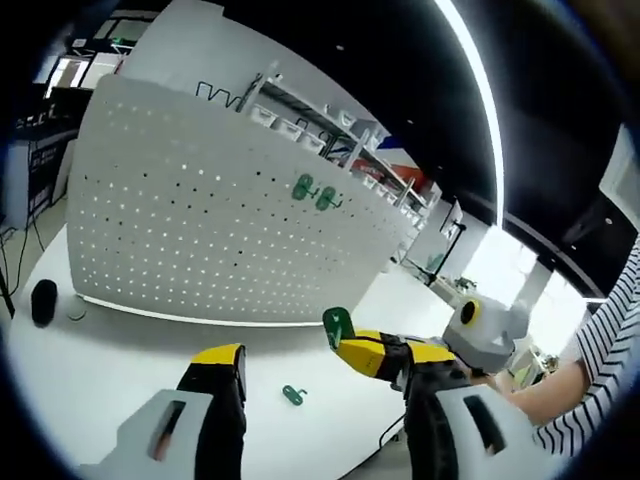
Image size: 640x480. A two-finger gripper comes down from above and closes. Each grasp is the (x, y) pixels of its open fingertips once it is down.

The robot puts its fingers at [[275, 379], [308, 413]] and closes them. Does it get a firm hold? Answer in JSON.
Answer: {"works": true}

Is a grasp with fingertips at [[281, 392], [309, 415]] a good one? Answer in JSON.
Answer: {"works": false, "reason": "slips"}

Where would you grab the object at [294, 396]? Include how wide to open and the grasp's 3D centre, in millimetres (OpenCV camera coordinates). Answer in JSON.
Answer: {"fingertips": [[278, 384], [305, 408]], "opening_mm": 67, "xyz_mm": [-55, 270, 310]}

